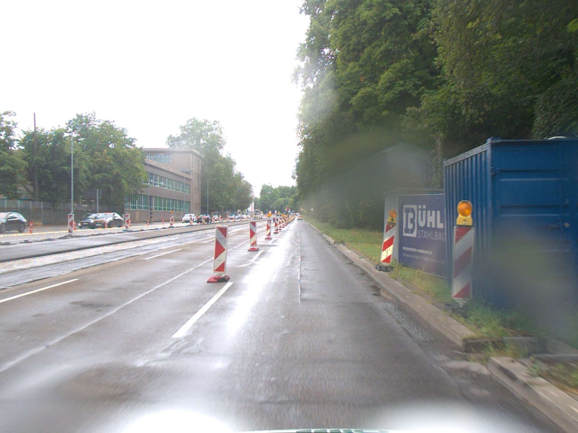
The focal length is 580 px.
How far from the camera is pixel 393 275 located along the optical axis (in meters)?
13.3

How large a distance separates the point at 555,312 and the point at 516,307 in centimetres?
58

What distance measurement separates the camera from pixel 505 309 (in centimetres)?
800

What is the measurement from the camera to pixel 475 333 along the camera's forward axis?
694 centimetres

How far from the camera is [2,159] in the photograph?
186 feet

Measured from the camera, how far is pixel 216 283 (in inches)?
529

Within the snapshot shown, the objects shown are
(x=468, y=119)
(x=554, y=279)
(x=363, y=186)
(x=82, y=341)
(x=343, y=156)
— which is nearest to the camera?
(x=82, y=341)

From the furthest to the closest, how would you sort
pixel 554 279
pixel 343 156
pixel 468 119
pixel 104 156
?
pixel 104 156 → pixel 343 156 → pixel 468 119 → pixel 554 279

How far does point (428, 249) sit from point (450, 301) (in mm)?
4609

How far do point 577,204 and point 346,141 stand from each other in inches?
1780

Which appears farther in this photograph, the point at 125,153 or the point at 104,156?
the point at 125,153

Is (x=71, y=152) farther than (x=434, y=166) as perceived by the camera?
Yes

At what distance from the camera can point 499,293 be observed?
26.5 feet

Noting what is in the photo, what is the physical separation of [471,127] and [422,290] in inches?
391

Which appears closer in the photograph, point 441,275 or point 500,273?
point 500,273

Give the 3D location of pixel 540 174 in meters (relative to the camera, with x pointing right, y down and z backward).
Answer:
(3.56, -0.57, -8.13)

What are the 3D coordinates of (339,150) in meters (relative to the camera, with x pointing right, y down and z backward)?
(4.66, -5.86, -54.10)

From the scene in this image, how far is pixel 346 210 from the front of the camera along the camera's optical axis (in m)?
51.4

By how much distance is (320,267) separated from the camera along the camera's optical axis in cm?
1667

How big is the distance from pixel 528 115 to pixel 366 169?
2725 cm

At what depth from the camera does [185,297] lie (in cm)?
1105

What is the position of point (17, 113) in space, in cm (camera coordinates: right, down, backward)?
(-2704, -976, -5915)

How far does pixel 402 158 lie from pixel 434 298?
45.7 ft
